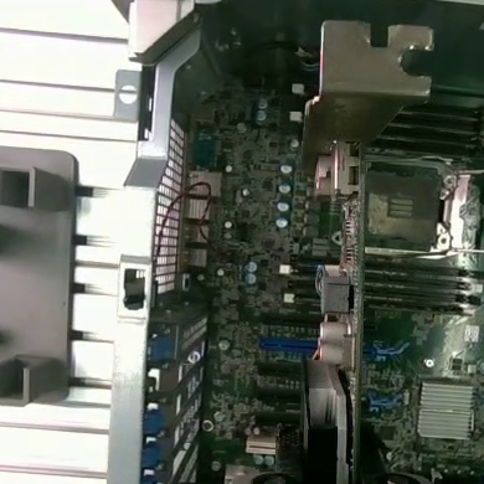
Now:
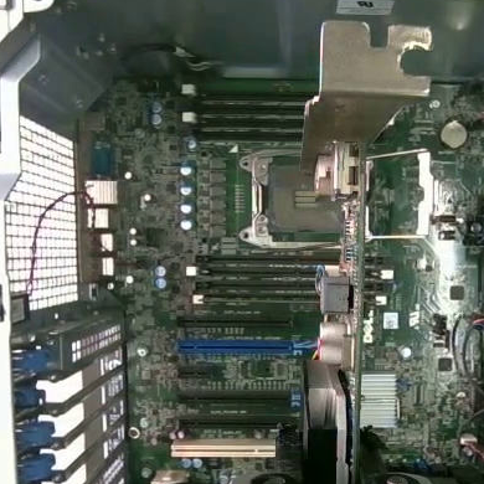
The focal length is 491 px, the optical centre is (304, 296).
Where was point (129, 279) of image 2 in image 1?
[220, 272]
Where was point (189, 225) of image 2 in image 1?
[284, 223]
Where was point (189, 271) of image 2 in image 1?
[283, 269]
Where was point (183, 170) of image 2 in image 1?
[283, 168]
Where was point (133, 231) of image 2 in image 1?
[228, 224]
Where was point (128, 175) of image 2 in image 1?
[229, 169]
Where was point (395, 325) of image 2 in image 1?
[475, 339]
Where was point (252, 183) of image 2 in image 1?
hidden
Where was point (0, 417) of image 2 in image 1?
[130, 403]
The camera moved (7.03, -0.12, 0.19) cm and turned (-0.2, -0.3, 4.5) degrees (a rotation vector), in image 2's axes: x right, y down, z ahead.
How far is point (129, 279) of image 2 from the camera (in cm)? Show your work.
In image 1: (220, 272)
Lens distortion: small
Without the rotation = (220, 272) rotated by (0.2, 0.3, -4.5) degrees = (221, 277)
Disparity in x = 221 - 129 = 92 px
Pixels from centre = 221 - 304 = -83 px
Depth = (focal length * move right - pixels from centre * move ahead) / disparity = (491 * 7.03 - (-83) * 0.19) / 92 = (3451.73 - (-15.77)) / 92 = 3467.5 / 92 = 37.7 cm
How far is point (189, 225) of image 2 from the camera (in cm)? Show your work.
In image 1: (284, 223)
Lens distortion: small
Without the rotation = (284, 223) rotated by (0.2, 0.3, -4.5) degrees = (281, 223)
Disparity in x = 281 - 189 = 92 px
Pixels from centre = 281 - 304 = -23 px
Depth = (focal length * move right - pixels from centre * move ahead) / disparity = (491 * 7.03 - (-23) * 0.19) / 92 = (3451.73 - (-4.37)) / 92 = 3456.1 / 92 = 37.6 cm
